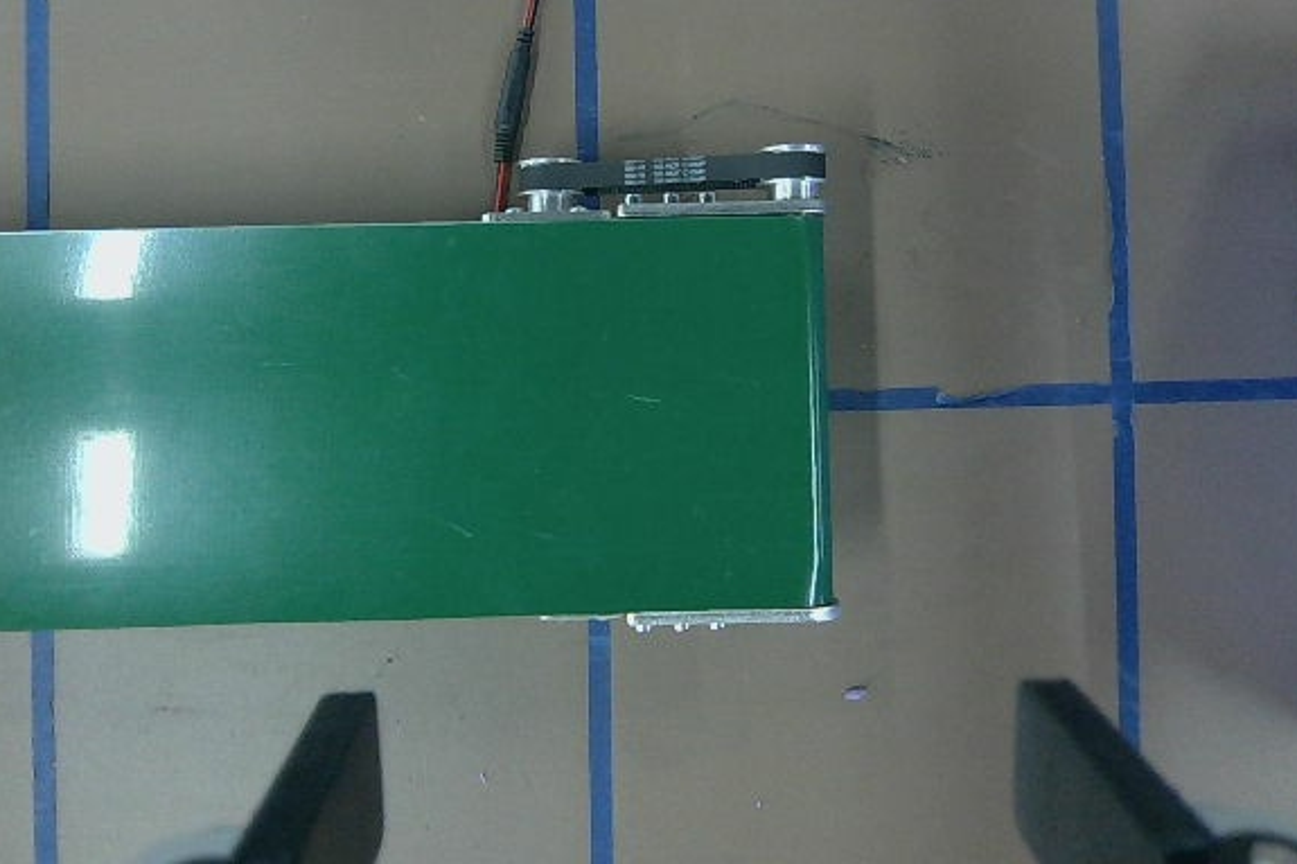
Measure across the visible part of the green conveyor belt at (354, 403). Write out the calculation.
True size ~ 14.9 cm
Edge pixels: (351, 226), (359, 619)
Size in the image = sqrt((359 - 351)**2 + (619 - 226)**2) = 393 px
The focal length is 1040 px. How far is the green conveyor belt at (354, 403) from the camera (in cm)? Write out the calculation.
Depth = focal length * true size / size in the image = 1040 * 14.9 / 393 = 39.4 cm
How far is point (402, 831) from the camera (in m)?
0.461
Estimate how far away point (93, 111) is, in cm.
46.2
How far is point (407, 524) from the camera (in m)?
0.396
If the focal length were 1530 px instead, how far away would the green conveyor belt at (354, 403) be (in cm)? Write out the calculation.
Depth = focal length * true size / size in the image = 1530 * 14.9 / 393 = 58.0 cm
